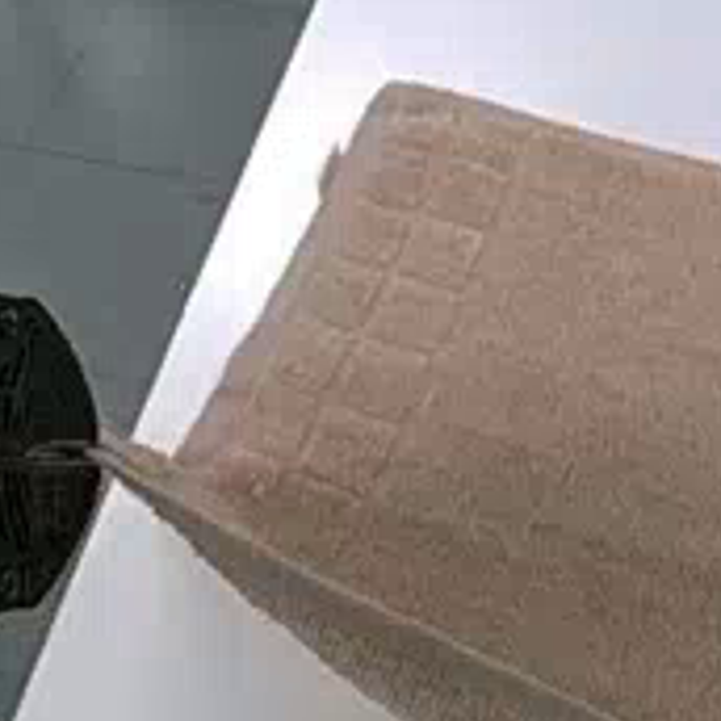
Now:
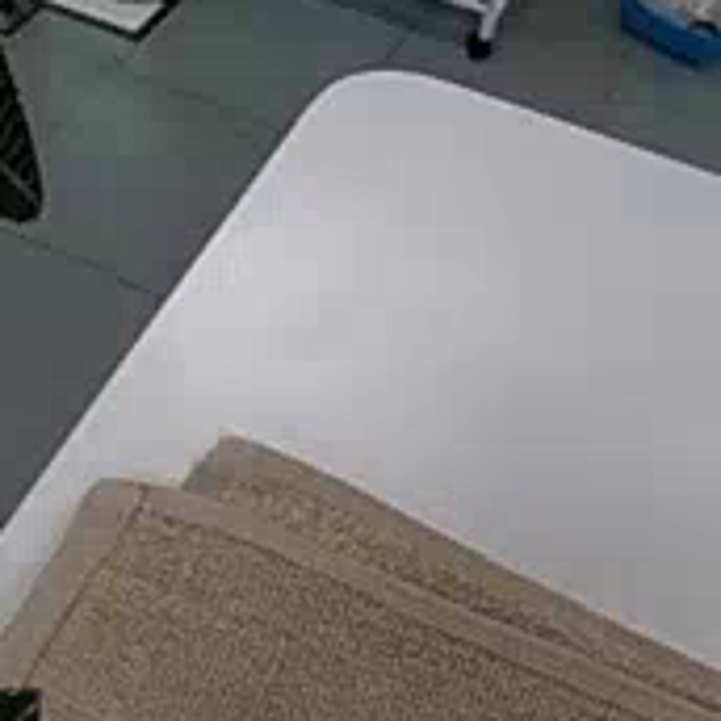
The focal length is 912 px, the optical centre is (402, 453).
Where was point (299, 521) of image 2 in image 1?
[449, 137]
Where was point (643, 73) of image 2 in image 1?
out of view
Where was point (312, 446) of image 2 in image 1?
[444, 96]
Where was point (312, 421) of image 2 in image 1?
[440, 81]
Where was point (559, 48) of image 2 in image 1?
out of view
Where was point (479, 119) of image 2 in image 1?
out of view
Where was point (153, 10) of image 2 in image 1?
out of view
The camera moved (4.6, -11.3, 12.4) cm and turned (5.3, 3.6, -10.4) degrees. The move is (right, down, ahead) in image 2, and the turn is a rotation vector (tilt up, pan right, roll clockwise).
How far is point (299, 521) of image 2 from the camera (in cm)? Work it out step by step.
Same point in image 1: (449, 137)
Lens distortion: small
With the camera's turn undone = (449, 137) rotated by (-5.3, -3.6, 10.4) degrees = (439, 237)
Disparity in y = 237 - 521 = -284 px
Pixels from centre = 237 - 453 = -216 px
Depth = (focal length * move down - pixels from centre * move ahead) / disparity = (912 * (-11.3) - (-216) * 12.4) / (-284) = (-10305.6 - (-2678.4)) / (-284) = -7627.2 / (-284) = 26.9 cm
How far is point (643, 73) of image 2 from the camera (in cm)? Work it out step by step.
Same point in image 1: out of view, so can't triangulate
Depth by eye: about 172.3 cm
